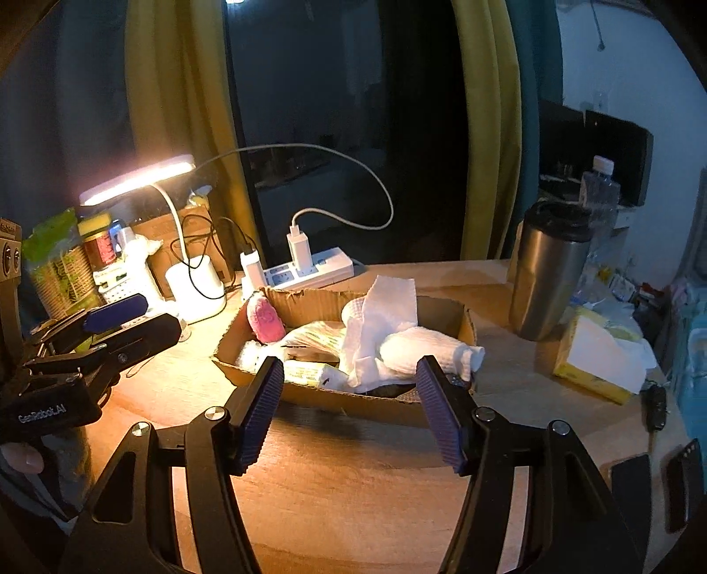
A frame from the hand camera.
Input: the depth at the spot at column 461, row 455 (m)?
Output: roughly 0.064 m
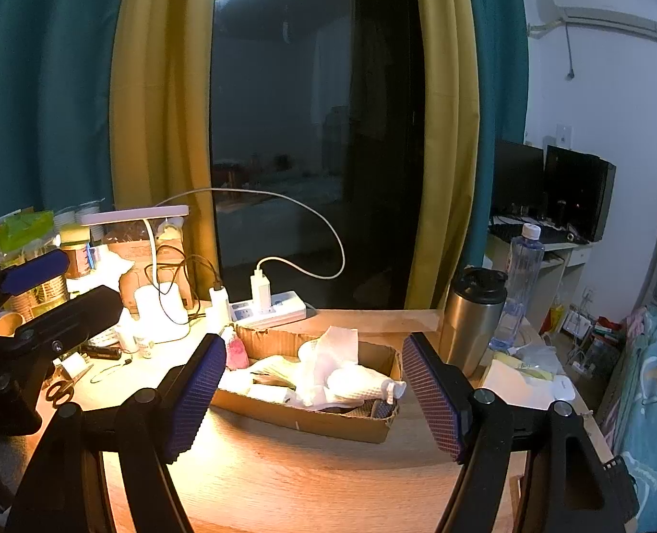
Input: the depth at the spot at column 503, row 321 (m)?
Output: roughly 0.450 m
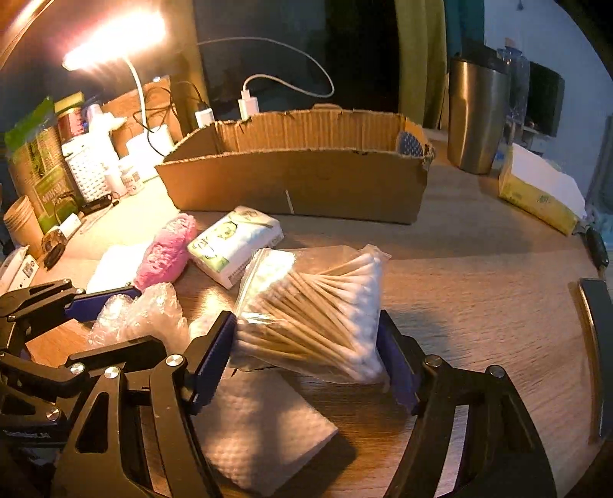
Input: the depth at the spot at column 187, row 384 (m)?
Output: roughly 0.066 m
